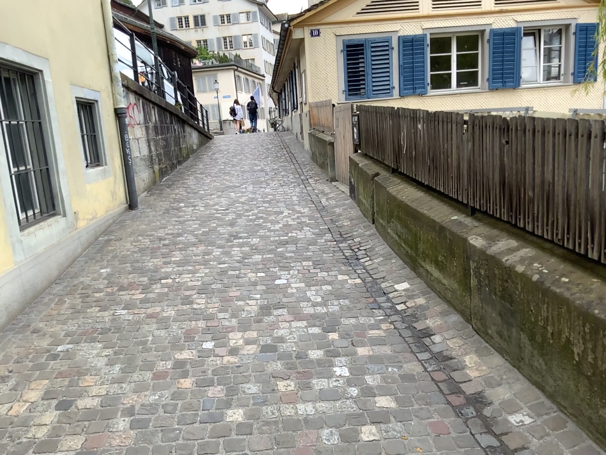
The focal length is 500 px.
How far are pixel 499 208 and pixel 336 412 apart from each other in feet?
4.68

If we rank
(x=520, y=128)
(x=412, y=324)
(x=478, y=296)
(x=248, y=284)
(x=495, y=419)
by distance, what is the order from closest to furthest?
1. (x=495, y=419)
2. (x=520, y=128)
3. (x=478, y=296)
4. (x=412, y=324)
5. (x=248, y=284)

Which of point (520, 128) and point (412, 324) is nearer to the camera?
point (520, 128)

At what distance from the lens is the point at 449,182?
3.47 m

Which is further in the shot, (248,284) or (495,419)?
(248,284)

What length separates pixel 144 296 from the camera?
3898 millimetres

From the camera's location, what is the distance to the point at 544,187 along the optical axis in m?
2.41

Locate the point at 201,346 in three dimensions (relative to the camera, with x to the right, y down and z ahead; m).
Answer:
(-0.59, 0.72, 3.05)

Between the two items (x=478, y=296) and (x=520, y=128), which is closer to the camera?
(x=520, y=128)

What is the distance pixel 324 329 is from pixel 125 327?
132 cm

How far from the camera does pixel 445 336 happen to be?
9.82ft

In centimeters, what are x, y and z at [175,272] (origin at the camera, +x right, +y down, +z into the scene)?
(-108, 40, 444)

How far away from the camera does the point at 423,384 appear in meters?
2.57

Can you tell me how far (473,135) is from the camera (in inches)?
121

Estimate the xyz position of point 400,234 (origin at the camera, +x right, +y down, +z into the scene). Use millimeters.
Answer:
(881, 59, 4328)

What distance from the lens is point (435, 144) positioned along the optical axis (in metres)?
3.69

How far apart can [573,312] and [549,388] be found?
46 centimetres

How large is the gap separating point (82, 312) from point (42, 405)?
118 centimetres

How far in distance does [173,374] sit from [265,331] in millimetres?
688

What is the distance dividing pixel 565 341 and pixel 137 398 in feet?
6.60

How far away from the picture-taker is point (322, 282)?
4.05m

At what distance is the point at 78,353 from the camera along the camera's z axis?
9.85ft

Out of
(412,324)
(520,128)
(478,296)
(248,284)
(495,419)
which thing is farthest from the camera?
(248,284)
